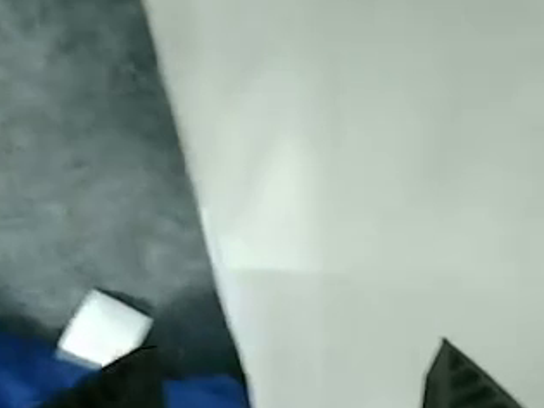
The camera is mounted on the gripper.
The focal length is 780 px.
[INFO] farther item, point (125,85) vs point (498,331): Point (498,331)
[INFO] point (90,45) distance to camera: 13.9 cm
[INFO] distance between point (97,97) and point (95,6): 1.6 cm
